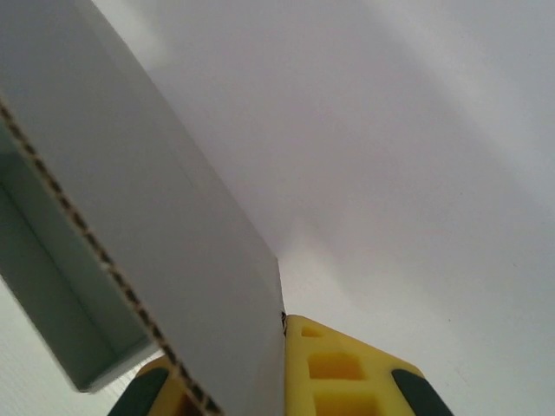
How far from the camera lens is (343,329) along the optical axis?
211 millimetres

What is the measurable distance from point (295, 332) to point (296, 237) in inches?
5.26

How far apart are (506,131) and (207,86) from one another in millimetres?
197

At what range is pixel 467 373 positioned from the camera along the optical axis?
0.690ft

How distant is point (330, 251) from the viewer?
0.21 m

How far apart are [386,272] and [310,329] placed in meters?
0.14

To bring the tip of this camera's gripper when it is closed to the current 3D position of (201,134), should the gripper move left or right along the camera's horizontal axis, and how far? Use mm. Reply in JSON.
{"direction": "left", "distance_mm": 51}

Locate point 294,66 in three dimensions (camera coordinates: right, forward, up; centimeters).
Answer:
(1.0, 22.0, 9.2)

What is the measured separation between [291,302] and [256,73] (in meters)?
0.15

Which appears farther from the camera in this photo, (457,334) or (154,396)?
(457,334)

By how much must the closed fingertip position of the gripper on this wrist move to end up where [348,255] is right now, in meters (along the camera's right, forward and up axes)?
(0.042, 0.120, 0.006)

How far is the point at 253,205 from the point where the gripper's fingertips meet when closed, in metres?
0.13

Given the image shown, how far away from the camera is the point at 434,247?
0.21 metres

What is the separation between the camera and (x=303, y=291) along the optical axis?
0.21 meters

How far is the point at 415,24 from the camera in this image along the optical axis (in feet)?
0.73

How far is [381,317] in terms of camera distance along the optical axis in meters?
0.21

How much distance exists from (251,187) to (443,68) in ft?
0.49

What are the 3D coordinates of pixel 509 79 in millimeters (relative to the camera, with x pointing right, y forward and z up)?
(152, 221, 85)

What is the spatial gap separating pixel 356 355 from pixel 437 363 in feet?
0.58

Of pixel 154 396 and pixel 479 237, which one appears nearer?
pixel 154 396

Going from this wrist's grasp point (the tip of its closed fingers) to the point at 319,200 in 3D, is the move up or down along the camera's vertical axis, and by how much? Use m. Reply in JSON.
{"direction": "up", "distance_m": 0.040}

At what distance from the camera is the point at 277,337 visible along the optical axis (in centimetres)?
7.8

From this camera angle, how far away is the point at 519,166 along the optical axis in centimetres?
21.8

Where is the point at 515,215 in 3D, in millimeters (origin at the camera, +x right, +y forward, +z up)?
(152, 216, -5)

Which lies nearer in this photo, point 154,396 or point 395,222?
point 154,396
